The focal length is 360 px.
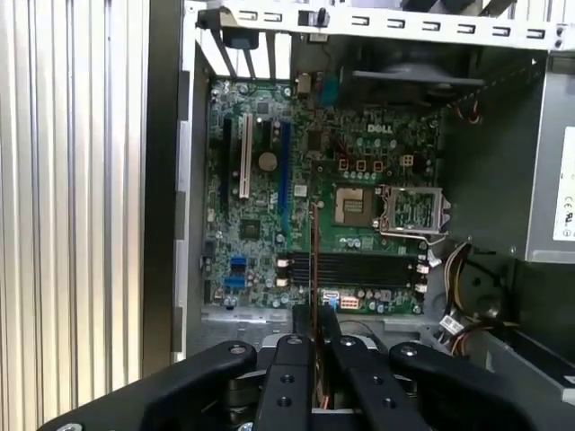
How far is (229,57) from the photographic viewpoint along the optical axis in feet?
1.02

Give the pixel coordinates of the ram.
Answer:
(314, 260)

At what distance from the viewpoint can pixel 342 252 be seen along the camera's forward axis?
0.39m

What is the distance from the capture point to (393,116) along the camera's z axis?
377 mm

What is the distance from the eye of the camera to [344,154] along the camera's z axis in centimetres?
37.4

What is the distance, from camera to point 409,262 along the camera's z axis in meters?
0.39

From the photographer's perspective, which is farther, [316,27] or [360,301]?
[360,301]

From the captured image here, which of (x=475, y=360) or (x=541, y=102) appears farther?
(x=475, y=360)

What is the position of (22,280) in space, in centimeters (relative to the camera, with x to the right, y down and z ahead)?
(-30.1, 6.9, 39.9)

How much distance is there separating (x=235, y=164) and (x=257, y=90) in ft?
0.27

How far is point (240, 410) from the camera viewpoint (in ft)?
0.35

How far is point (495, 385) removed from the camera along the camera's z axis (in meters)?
0.09

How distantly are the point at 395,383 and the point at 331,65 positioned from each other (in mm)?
251

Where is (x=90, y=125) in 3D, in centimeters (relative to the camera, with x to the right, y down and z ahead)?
(-21.6, -10.3, 38.3)

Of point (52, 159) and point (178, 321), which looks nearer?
point (178, 321)

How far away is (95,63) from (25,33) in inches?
3.09

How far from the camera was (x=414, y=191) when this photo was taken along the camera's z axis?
1.214 feet

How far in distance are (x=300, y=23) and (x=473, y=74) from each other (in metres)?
0.12
